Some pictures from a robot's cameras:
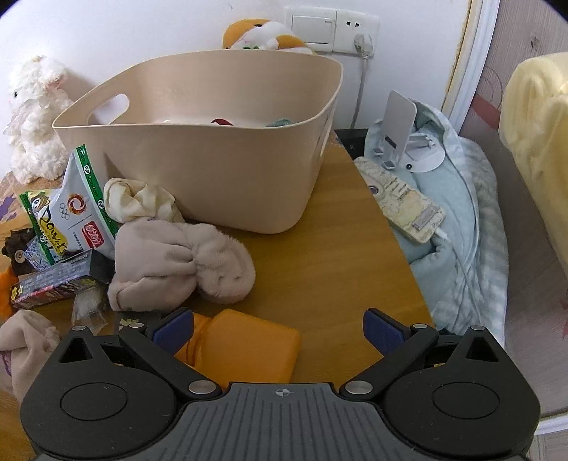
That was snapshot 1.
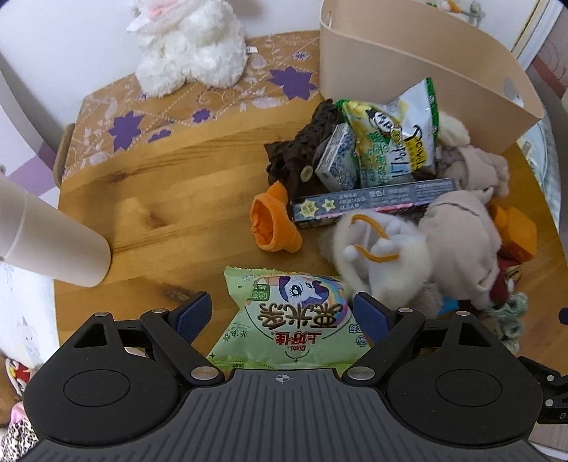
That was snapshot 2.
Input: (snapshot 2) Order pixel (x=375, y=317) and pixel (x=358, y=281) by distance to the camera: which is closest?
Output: pixel (x=375, y=317)
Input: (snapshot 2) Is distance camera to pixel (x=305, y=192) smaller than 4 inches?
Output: no
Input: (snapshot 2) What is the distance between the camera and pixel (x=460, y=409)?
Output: 1.6 inches
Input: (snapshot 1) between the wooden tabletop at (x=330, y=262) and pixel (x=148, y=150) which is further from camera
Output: the wooden tabletop at (x=330, y=262)
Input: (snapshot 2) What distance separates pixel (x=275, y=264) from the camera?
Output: 9.9 inches
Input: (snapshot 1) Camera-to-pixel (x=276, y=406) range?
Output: 2.0 inches
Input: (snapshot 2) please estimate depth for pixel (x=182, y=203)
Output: 11.0 inches
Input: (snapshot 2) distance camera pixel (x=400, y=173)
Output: 8.3 inches
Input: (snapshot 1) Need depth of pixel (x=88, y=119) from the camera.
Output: 9.2 inches
